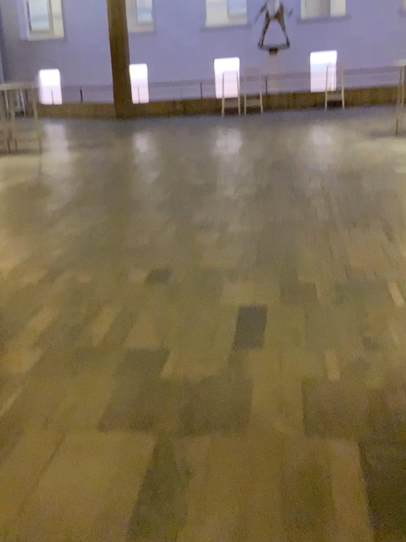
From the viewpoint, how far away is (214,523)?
6.66ft

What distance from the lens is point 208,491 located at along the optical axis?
2177mm

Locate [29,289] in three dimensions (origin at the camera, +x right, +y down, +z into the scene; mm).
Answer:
(-1092, 120, 4186)

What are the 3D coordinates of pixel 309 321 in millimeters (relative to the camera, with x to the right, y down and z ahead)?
(546, 258, 3503)

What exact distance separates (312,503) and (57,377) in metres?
1.35

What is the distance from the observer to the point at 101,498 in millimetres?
2167

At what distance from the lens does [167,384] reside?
291 centimetres

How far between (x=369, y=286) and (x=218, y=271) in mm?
972

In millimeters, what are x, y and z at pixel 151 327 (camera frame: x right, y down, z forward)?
(-267, 295, 3514)

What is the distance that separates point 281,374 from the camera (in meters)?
2.94

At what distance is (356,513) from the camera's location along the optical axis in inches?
81.0

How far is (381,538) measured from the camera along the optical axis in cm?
195

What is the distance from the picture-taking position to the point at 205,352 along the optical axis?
3.20m

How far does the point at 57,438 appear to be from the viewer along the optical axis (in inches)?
99.6
